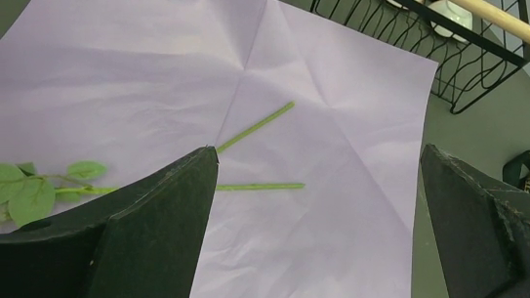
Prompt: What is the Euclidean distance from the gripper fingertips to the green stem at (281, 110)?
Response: I'd put it at 36.6 centimetres.

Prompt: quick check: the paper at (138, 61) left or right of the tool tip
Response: left

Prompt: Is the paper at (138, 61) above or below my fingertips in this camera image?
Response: In the camera image, the paper at (138, 61) is above the fingertips.

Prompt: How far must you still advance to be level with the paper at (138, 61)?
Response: Around 26.7 centimetres forward.

